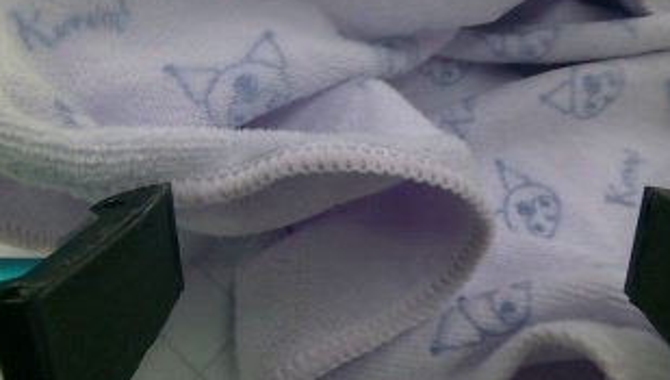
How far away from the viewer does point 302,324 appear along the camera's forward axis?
12.0 cm

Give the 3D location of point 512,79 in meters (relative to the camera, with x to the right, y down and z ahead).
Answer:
(0.066, -0.041, 0.170)

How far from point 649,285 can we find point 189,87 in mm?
103

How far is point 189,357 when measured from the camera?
0.419 ft

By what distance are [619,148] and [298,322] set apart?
0.12m

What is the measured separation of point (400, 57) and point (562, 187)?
2.66 inches

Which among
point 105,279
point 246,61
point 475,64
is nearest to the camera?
point 105,279

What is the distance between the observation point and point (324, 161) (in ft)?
0.29

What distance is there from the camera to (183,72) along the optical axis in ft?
0.36

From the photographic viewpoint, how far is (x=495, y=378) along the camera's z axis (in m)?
0.11

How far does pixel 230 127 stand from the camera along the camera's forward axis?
113 mm

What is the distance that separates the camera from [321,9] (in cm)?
13.9

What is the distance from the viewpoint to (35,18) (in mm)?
108

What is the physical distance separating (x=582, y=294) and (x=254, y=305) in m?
0.08

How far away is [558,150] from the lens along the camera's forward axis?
158 mm

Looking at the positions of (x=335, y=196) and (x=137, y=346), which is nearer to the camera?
(x=137, y=346)

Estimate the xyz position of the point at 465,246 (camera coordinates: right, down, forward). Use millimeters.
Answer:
(27, 12, 97)

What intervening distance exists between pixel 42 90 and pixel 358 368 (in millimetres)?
97

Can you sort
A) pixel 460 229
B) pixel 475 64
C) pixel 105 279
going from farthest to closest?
1. pixel 475 64
2. pixel 460 229
3. pixel 105 279

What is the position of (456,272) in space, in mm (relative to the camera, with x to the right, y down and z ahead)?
(28, 19, 107)

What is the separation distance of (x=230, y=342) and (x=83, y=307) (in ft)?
0.23

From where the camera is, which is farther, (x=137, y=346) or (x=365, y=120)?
(x=365, y=120)

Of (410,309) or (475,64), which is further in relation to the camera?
(475,64)
